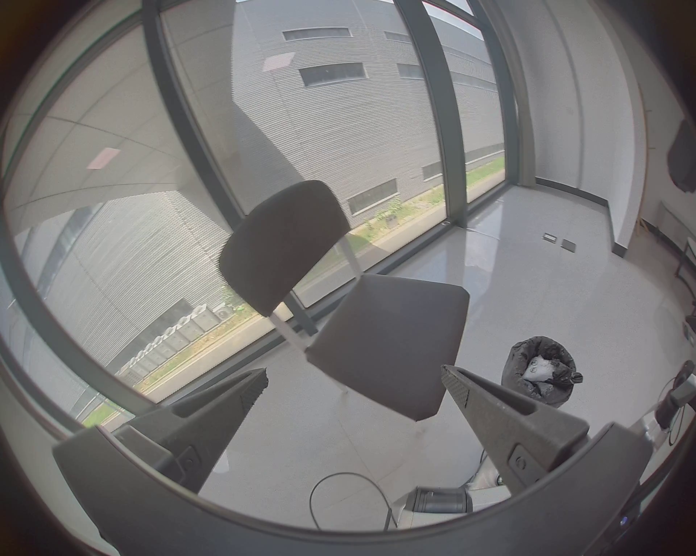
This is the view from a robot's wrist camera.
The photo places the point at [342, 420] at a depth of 657 millimetres.
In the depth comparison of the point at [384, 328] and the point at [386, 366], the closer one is the point at [386, 366].
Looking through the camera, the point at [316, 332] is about 1062 millimetres away.
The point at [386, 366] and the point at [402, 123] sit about 1266 millimetres from each other.
